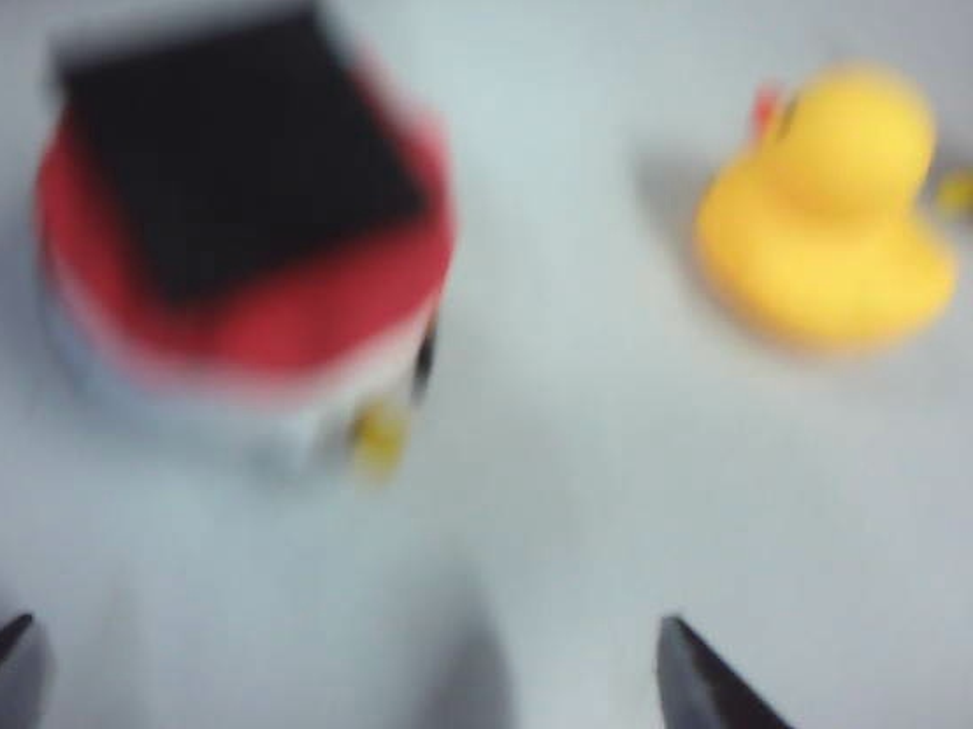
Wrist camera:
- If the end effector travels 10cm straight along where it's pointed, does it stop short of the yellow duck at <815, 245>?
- Nope.
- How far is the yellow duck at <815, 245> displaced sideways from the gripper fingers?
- For the yellow duck at <815, 245>: 8.1cm to the right.
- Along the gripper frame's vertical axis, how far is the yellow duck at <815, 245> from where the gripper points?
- Moving 1.7cm up aligns it.
